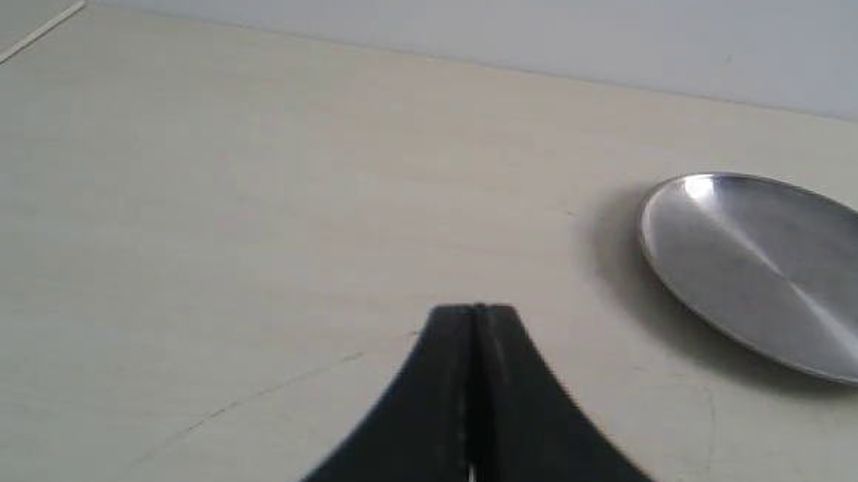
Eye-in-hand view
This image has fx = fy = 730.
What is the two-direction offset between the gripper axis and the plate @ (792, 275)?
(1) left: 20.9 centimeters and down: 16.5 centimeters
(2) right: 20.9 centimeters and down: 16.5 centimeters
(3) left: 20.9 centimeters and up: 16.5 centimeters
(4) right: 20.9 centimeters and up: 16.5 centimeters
(2) right: 20.9 centimeters and down: 16.5 centimeters
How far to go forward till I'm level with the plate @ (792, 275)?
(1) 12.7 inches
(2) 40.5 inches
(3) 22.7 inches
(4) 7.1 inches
(1) 12.7 inches
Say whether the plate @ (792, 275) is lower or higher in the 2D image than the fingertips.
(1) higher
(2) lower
(1) higher
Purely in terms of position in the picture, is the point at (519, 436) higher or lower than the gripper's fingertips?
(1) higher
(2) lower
(2) lower
